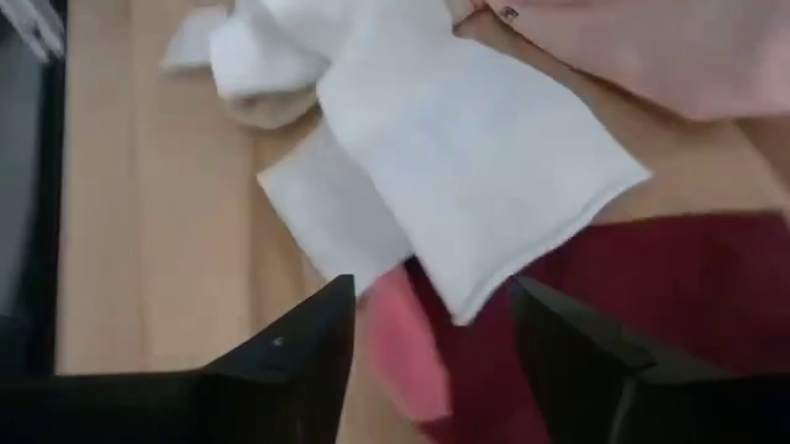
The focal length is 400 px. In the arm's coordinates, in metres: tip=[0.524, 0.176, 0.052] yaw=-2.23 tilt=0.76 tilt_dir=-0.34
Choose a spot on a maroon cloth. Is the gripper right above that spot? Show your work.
Maroon cloth: at (684, 275)
Spot straight below the gripper: (458, 305)
Offset right in the picture ≈ 0.075 m
Offset up in the picture ≈ 0.010 m
Picture right, in the arm's axes = (cos(yaw), sin(yaw)) = (cos(-2.23), sin(-2.23)) = (-0.612, -0.790)
Picture up, in the arm's axes = (-sin(yaw), cos(yaw)) = (0.790, -0.612)
Move = offset right · picture right + offset up · picture up = 0.075 · (-0.612, -0.790) + 0.010 · (0.790, -0.612) = (-0.038, -0.065) m
Target = tip + move = (0.524, 0.176) + (-0.038, -0.065) = (0.486, 0.111) m
Distance to move = √((-0.038)² + (-0.065)²) = 0.075 m
Lined up (within 0.02 m)? 0.075 ≥ 0.02, so no
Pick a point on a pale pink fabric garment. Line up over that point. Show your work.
Pale pink fabric garment: at (695, 53)
Spot straight below the gripper: (458, 305)
Offset right in the picture ≈ 0.090 m
Offset up in the picture ≈ 0.089 m
Picture right, in the arm's axes = (cos(yaw), sin(yaw)) = (cos(-2.23), sin(-2.23)) = (-0.612, -0.790)
Picture up, in the arm's axes = (-sin(yaw), cos(yaw)) = (0.790, -0.612)
Move = offset right · picture right + offset up · picture up = 0.090 · (-0.612, -0.790) + 0.089 · (0.790, -0.612) = (0.015, -0.126) m
Target = tip + move = (0.524, 0.176) + (0.015, -0.126) = (0.539, 0.050) m
Distance to move = √(0.015² + (-0.126)²) = 0.127 m
Already lined up (within 0.02 m)? 0.127 ≥ 0.02, so no
